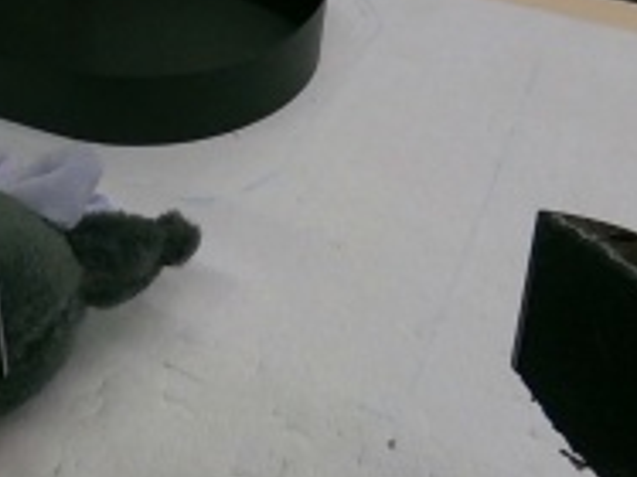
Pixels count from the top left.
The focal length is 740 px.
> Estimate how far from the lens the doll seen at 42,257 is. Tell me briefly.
6.6 inches, roughly.
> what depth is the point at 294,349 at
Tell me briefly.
Maybe 8.4 inches.
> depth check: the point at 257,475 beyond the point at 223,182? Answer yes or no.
No.
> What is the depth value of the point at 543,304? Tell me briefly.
Somewhere near 4.4 inches.
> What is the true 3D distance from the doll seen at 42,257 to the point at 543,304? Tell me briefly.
I'd say 4.4 inches.
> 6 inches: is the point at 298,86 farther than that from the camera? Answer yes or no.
Yes.
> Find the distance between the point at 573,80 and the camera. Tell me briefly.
I'd estimate 13.3 inches.
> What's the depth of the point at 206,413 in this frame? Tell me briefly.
Roughly 7.6 inches.
